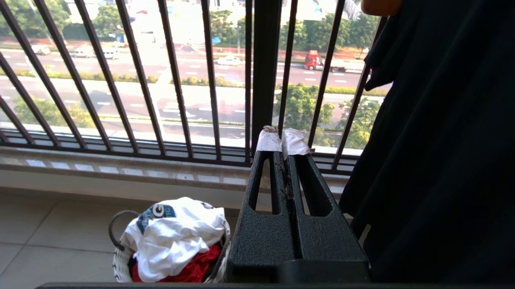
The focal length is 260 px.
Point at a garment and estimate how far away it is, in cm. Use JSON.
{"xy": [174, 231], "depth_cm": 83.2}
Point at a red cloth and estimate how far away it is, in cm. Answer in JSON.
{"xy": [192, 274], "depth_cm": 81.0}
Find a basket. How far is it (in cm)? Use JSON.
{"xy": [124, 252], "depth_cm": 91.0}
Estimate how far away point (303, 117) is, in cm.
105.7
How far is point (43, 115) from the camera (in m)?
1.16
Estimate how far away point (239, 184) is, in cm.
117.8
